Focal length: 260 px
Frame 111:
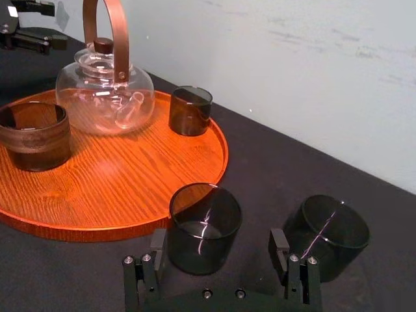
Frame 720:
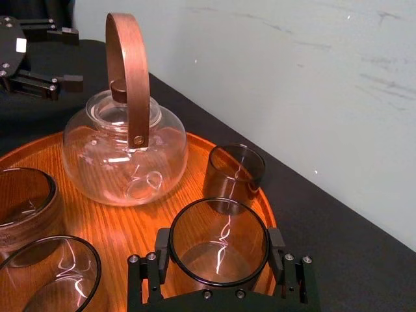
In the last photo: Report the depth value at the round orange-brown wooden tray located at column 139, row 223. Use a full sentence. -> From where the picture was taken, the round orange-brown wooden tray located at column 139, row 223 is about 27.6 cm away.
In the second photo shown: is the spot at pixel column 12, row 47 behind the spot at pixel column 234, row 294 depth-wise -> Yes.
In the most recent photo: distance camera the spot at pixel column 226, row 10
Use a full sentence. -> The distance between the camera and the spot at pixel column 226, row 10 comes out to 40.6 cm.
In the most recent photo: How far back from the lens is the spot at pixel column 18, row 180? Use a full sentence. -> From where the picture was taken, the spot at pixel column 18, row 180 is about 23.8 cm away.
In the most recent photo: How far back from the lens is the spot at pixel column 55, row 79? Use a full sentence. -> As far as I can tell, the spot at pixel column 55, row 79 is 26.3 cm from the camera.
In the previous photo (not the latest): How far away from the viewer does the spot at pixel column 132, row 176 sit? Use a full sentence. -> The z-distance from the camera to the spot at pixel column 132, row 176 is 32.0 cm.
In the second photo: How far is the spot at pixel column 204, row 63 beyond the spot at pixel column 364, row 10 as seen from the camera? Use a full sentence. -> The spot at pixel column 204, row 63 sits deeper in the scene than the spot at pixel column 364, row 10, by 20.4 cm.
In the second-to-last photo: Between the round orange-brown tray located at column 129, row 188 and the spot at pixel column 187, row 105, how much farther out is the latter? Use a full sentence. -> Along the optical axis, the spot at pixel column 187, row 105 is offset behind the round orange-brown tray located at column 129, row 188 by 8.3 cm.
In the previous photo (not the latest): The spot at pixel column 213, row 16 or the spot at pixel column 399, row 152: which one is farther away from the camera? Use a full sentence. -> Of the spot at pixel column 213, row 16 and the spot at pixel column 399, row 152, the one farther from the camera is the spot at pixel column 213, row 16.
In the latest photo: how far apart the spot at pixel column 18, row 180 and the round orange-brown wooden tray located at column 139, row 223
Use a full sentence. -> The distance from the spot at pixel column 18, row 180 to the round orange-brown wooden tray located at column 139, row 223 is 12.2 cm.
